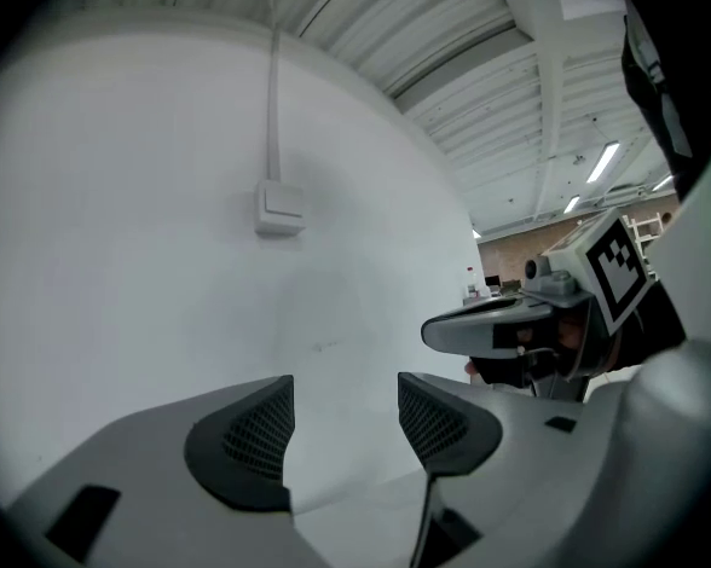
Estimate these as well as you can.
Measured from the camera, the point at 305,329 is 32.1 cm away.
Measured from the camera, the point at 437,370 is 64.3 cm away.
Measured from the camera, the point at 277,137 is 33.5 cm away.
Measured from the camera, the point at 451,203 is 124.5 cm away.
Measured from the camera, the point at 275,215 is 27.3 cm away.
